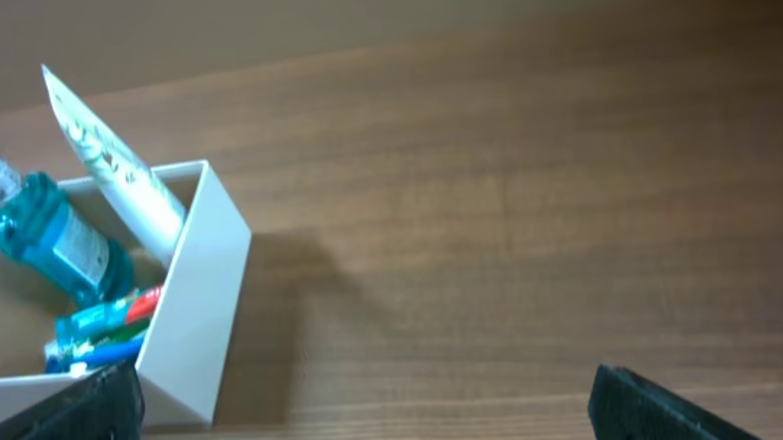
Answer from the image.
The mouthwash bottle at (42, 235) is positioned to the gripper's left.
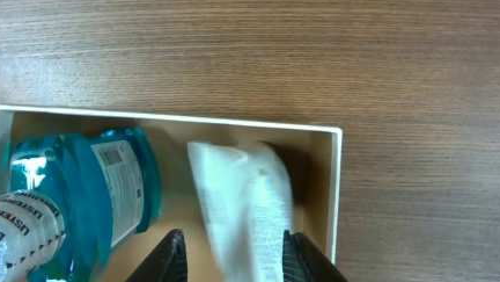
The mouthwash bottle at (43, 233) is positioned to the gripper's left.
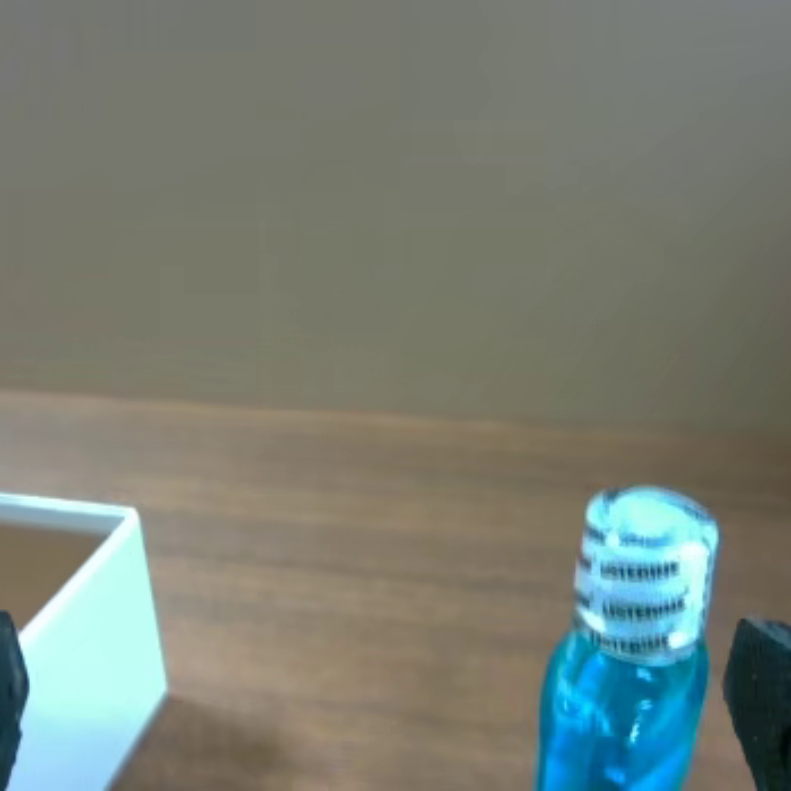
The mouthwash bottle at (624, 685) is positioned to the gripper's right.
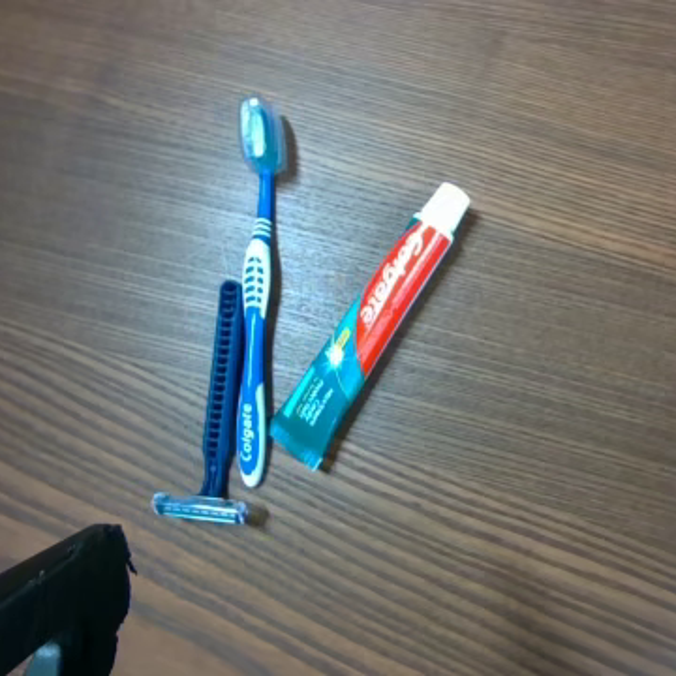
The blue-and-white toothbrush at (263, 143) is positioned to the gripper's left.
